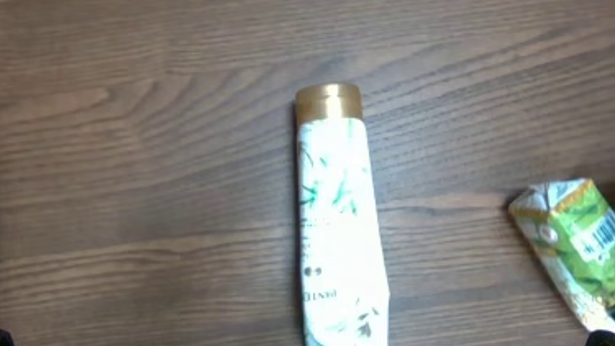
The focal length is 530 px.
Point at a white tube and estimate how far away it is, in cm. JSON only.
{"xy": [341, 254], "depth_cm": 35.6}
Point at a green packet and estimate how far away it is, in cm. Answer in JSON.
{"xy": [597, 261], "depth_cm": 34.7}
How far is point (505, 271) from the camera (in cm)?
40.0
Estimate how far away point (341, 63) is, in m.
0.418
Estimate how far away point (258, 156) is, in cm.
40.7
